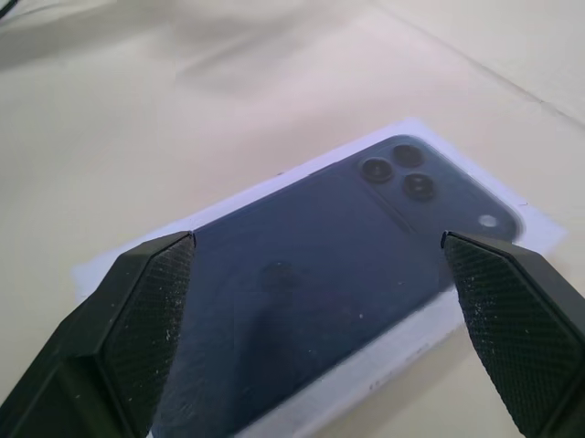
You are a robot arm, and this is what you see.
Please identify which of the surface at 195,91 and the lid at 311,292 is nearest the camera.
lid at 311,292
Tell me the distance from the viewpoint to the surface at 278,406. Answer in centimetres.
10.8
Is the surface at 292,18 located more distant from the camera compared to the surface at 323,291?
yes
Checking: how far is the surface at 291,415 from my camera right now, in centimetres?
10.7
